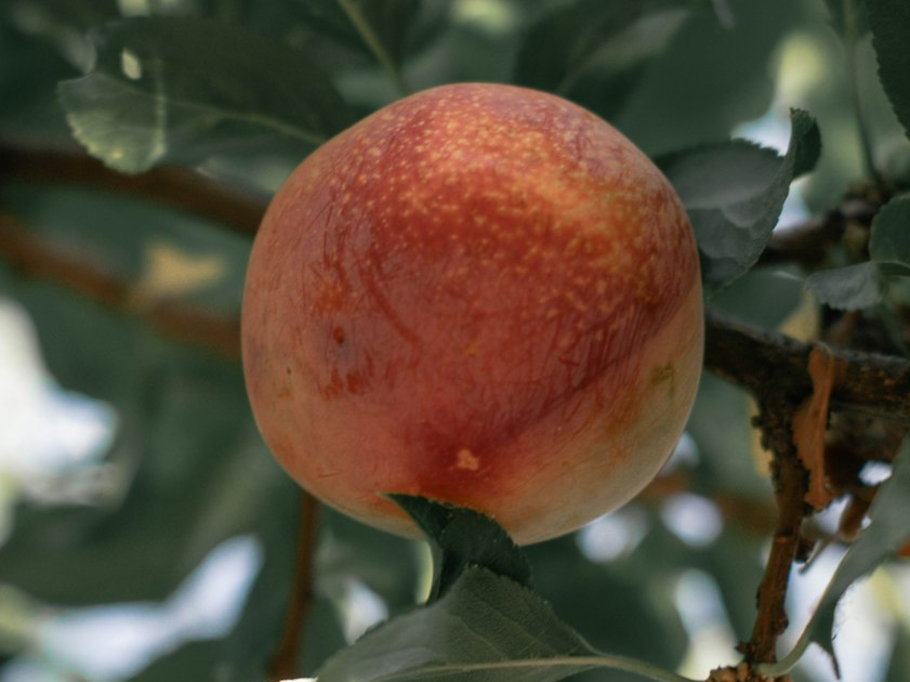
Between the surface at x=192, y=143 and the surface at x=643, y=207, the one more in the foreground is the surface at x=643, y=207.
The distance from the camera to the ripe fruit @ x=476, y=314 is 8.8 in.
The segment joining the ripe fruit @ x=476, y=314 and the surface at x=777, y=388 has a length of 1.8 in.
